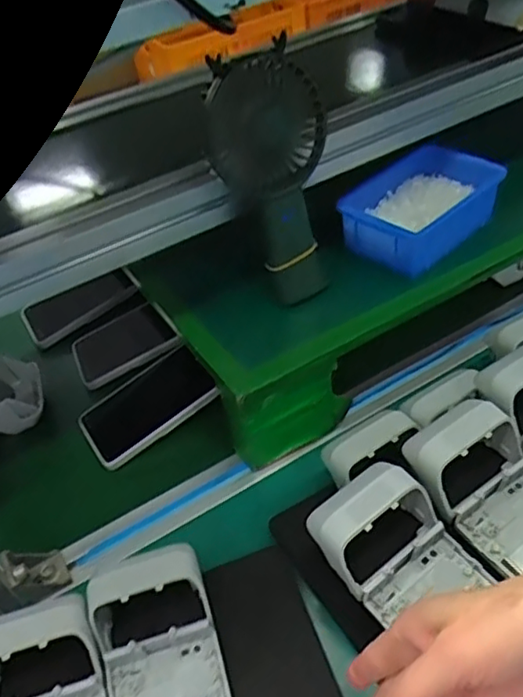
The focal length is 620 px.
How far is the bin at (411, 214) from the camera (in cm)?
59.8
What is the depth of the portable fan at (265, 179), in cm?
50.8
